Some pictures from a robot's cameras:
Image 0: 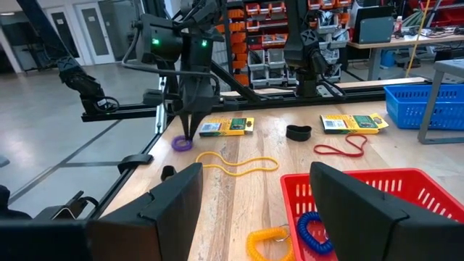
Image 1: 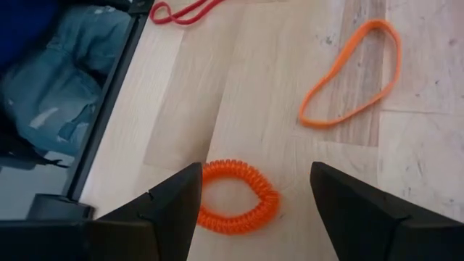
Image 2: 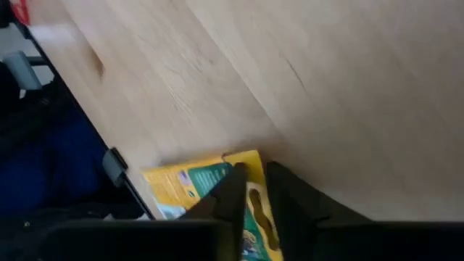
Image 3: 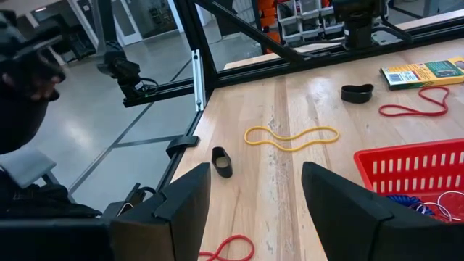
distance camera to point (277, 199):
28 cm
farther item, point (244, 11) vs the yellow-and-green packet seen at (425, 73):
point (244, 11)
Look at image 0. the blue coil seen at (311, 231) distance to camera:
26 cm
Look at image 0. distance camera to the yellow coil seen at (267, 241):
26 cm
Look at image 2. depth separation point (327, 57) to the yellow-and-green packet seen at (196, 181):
6 cm
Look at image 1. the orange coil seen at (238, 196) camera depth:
13 cm
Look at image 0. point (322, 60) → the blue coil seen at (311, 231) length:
44 cm
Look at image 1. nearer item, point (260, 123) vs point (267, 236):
point (267, 236)
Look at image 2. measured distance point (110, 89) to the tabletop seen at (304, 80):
15 cm
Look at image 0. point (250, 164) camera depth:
40 cm
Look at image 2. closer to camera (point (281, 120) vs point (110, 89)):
point (281, 120)
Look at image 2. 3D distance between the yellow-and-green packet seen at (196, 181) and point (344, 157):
8 cm
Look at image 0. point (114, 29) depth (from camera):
464 cm
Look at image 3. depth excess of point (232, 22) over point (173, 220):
46 cm
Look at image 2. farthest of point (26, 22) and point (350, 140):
point (26, 22)
